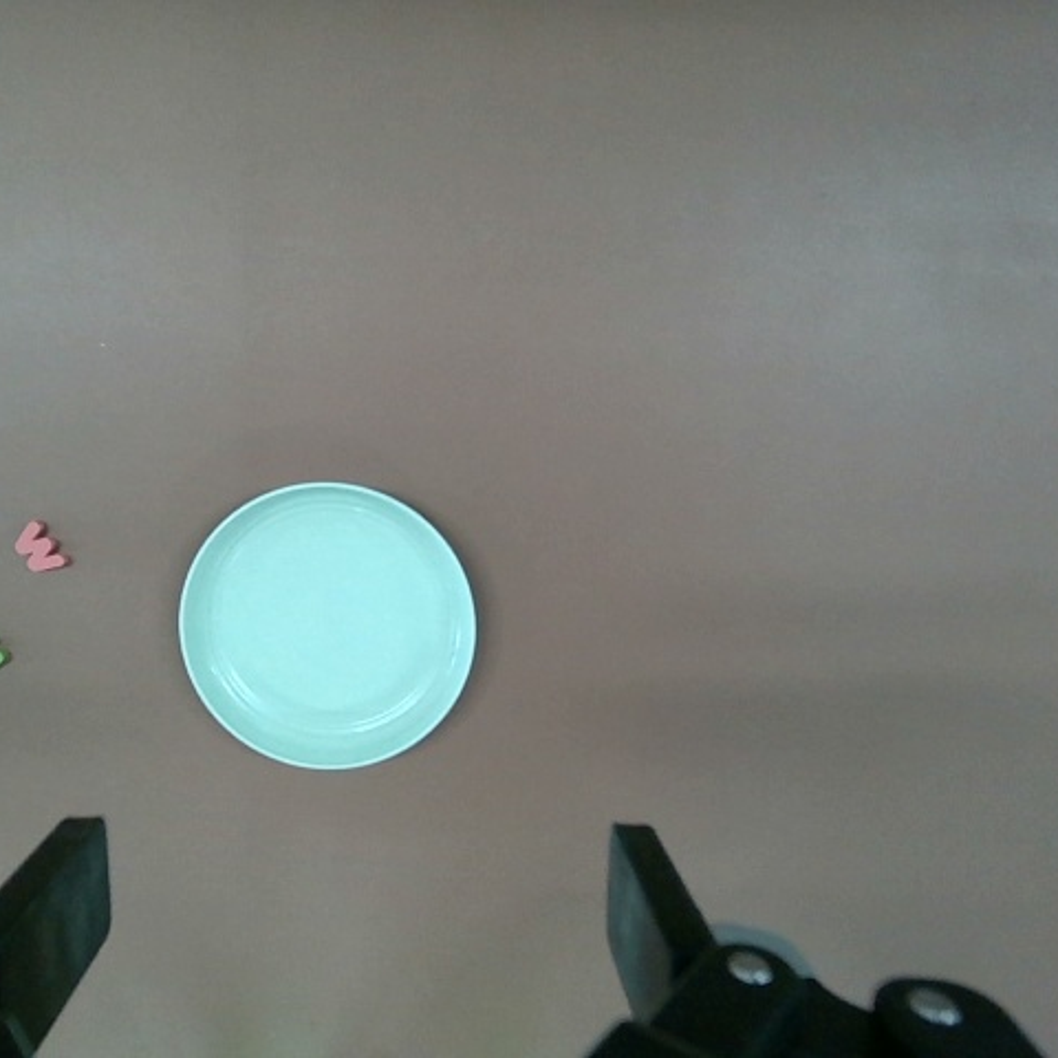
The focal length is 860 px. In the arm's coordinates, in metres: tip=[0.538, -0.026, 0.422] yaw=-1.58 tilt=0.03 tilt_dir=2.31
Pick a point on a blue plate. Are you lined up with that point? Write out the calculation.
Blue plate: pixel (325, 622)
Where the gripper would land: (414, 536)
Error right in the picture ≈ -0.062 m
Error up in the picture ≈ -0.061 m
Picture right, in the arm's axes = (cos(yaw), sin(yaw)) = (cos(-1.58), sin(-1.58)) = (-0.009, -1.000)
Picture up, in the arm's axes = (-sin(yaw), cos(yaw)) = (1.000, -0.009)
Move = error right · picture right + error up · picture up = -0.062 · (-0.009, -1.000) + (-0.061) · (1.000, -0.009) = (-0.060, 0.063) m
New position = tip + move = (0.538, -0.026) + (-0.060, 0.063) = (0.478, 0.037) m
Distance to move = √((-0.060)² + 0.063²) = 0.087 m
Lined up (within 0.02 m)? 0.087 ≥ 0.02, so no
